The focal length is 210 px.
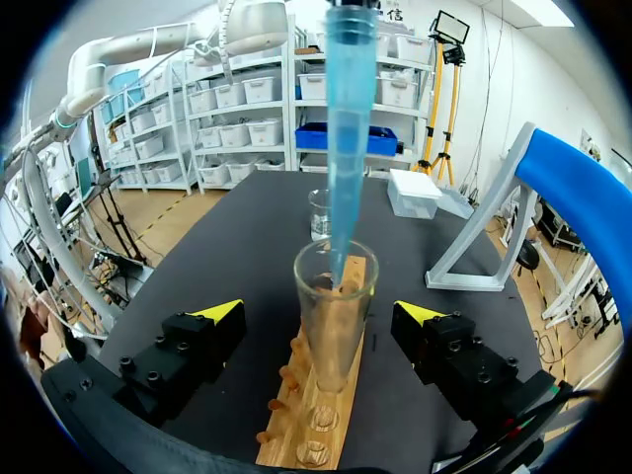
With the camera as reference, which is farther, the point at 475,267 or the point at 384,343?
the point at 475,267

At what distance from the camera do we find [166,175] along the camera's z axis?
88.49 inches

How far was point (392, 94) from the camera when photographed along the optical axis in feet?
4.25

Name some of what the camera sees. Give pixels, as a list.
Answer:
- test tube (333,325)
- wooden rack (296,443)

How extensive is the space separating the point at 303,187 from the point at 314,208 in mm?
247

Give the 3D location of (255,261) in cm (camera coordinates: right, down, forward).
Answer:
(-10.8, 5.1, 33.4)

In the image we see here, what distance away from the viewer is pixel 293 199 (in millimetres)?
501

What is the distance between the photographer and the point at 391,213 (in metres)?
0.45

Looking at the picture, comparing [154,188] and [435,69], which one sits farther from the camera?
[154,188]

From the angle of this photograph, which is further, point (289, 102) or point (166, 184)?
point (166, 184)

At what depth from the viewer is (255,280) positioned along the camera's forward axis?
0.30m

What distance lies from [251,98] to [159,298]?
6.079 feet

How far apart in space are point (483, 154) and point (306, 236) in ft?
8.46

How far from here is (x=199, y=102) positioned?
155.8cm

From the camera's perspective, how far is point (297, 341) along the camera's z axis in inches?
8.18

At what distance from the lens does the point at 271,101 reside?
1557 millimetres

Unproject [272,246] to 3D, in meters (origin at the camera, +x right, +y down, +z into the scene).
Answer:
(-0.086, 0.028, 0.365)

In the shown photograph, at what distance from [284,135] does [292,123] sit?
13.1cm
